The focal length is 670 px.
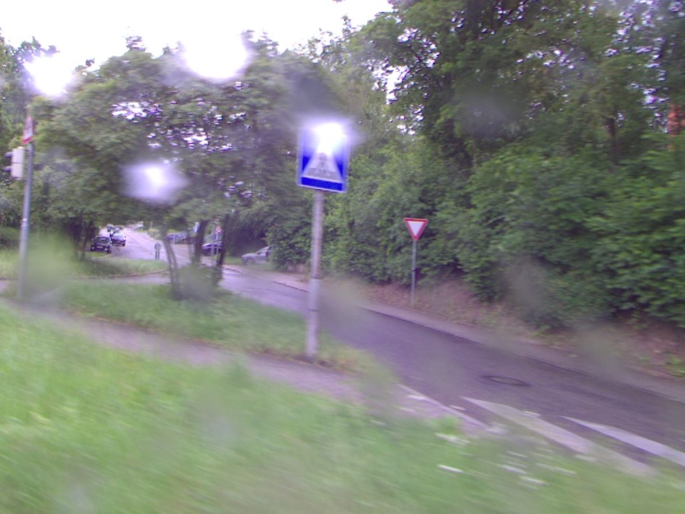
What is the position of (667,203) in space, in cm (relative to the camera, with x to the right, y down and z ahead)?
(608, -98, 1345)

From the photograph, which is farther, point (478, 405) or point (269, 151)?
point (269, 151)

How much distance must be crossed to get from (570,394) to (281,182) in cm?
575

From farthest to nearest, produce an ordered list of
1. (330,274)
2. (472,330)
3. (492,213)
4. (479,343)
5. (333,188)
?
(330,274) > (492,213) > (472,330) > (479,343) > (333,188)

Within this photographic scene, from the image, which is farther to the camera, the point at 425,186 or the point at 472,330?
the point at 425,186

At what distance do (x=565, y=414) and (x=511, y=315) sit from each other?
399 inches

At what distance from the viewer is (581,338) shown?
15.9 m

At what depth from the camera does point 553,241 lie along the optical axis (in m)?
16.7

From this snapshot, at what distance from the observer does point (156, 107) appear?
11.2 m

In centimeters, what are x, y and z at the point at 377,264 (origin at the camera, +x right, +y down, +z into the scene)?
(133, 28, 2721)

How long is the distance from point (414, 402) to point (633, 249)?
8.05 m

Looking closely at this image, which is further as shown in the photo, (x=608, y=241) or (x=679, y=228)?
(x=608, y=241)

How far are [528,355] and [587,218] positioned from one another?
344 cm

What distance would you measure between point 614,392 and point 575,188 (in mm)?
5913

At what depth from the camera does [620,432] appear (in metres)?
8.19

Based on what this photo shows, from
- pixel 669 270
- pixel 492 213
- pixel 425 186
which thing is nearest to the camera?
pixel 669 270

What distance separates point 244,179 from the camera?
11655 mm

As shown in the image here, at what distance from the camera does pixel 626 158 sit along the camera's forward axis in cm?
2006

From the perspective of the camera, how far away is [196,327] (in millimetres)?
10743

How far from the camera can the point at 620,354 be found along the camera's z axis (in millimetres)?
14557

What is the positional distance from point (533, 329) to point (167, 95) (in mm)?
10910

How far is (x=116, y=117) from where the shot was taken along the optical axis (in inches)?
435

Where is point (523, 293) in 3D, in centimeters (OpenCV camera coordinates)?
(449, 89, 1744)
